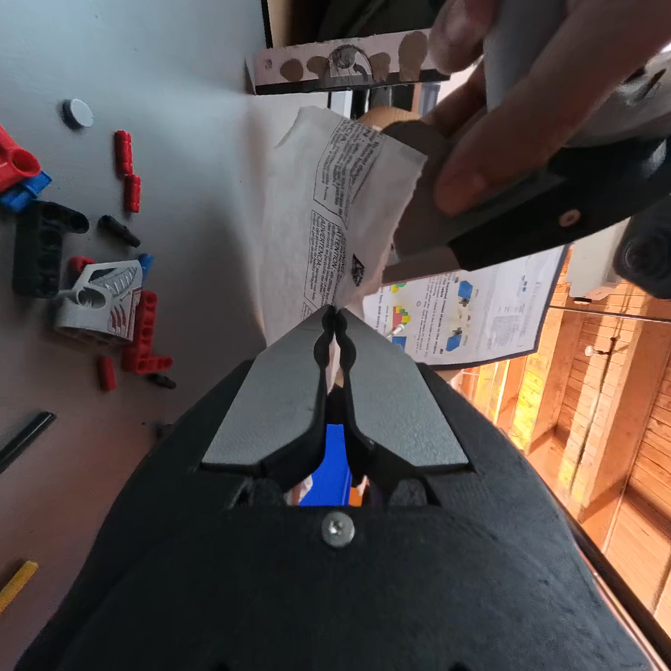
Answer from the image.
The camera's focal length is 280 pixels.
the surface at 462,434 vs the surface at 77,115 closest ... The surface at 462,434
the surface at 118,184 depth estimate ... 4.7 inches
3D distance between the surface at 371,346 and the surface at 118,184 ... 5.0 inches
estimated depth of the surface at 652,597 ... 98.3 inches
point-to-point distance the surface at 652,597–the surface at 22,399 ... 174.3 inches
